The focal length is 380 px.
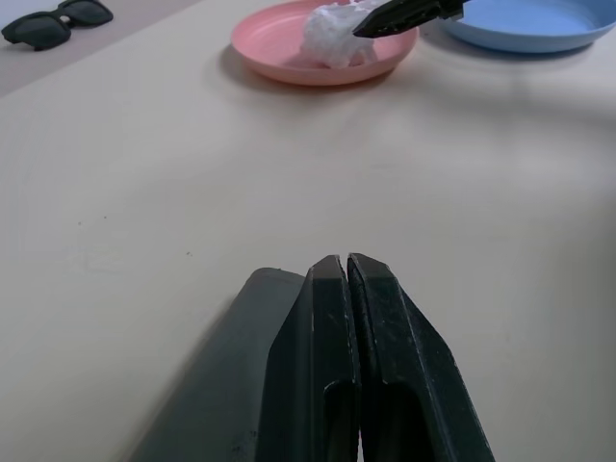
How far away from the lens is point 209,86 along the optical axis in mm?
374

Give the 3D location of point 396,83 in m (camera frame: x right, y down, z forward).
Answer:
(0.082, -0.140, 0.351)

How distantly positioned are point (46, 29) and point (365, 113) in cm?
45.1

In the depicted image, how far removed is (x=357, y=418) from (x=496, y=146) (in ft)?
0.940

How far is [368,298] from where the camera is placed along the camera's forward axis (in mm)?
71

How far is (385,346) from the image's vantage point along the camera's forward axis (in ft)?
0.201

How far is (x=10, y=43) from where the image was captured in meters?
0.497

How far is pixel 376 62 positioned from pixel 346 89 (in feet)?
0.120

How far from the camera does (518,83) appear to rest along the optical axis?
347mm

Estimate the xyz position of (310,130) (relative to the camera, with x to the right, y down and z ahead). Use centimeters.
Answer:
(0.2, -8.5, 31.3)

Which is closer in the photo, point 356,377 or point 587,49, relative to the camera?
point 356,377

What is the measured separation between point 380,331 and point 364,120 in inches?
10.94

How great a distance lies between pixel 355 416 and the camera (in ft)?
0.195

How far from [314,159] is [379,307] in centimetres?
23.3

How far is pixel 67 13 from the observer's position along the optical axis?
504 mm

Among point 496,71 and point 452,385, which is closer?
point 452,385

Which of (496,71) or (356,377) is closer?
(356,377)

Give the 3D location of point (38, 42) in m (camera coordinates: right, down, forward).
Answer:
(-0.351, -0.248, 0.486)

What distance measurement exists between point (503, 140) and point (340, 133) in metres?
0.129

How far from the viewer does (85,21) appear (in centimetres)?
51.5

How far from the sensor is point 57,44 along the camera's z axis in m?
0.491
